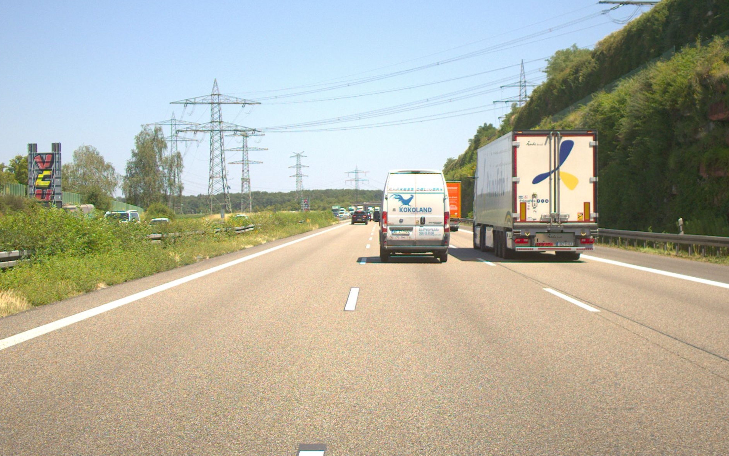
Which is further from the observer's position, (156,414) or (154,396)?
(154,396)

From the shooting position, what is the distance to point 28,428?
918 cm

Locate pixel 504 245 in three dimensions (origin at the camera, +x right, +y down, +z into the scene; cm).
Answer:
(486, 60, 4583)

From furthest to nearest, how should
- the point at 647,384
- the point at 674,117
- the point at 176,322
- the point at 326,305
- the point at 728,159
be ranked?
the point at 674,117 > the point at 728,159 > the point at 326,305 > the point at 176,322 > the point at 647,384

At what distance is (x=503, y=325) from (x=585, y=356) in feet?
12.6

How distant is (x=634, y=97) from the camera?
3022 inches

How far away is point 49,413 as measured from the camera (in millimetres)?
9852

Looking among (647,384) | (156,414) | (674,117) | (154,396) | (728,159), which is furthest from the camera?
(674,117)

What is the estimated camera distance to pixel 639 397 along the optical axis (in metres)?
10.7

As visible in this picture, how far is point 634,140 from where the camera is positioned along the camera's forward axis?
7238cm

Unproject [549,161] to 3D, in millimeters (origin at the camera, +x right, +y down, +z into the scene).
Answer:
(5434, -1931, 38897)

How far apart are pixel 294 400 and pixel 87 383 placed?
84.9 inches

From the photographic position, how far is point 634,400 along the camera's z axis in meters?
10.5

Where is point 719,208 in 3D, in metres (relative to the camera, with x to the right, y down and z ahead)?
(14.50, -0.80, 54.03)

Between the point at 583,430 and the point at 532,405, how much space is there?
1156 millimetres

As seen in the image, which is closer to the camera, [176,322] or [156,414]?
[156,414]

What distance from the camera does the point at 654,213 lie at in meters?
67.2

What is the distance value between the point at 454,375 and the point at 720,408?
2773mm

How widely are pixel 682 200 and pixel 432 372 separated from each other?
52794mm

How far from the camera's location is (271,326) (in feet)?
56.2

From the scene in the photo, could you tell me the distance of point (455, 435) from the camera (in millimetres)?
8969

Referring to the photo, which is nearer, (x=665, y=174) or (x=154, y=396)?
(x=154, y=396)

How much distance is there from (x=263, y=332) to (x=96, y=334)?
203cm
